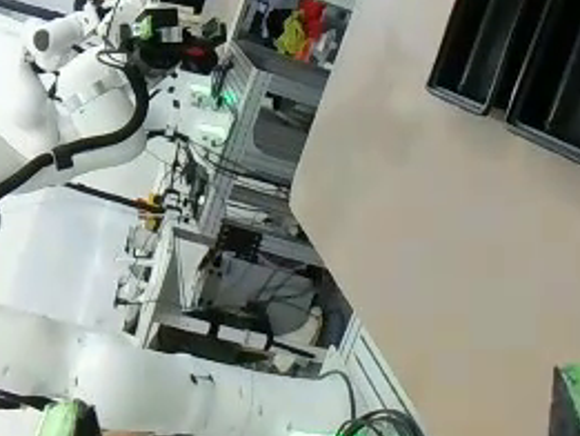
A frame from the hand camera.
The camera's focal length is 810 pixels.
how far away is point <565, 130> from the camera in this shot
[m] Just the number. 0.545
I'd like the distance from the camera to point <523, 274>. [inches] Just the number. 21.8
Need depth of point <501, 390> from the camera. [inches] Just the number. 21.3
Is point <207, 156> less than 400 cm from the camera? yes
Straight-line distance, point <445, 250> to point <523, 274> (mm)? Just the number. 130
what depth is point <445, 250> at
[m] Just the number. 0.679
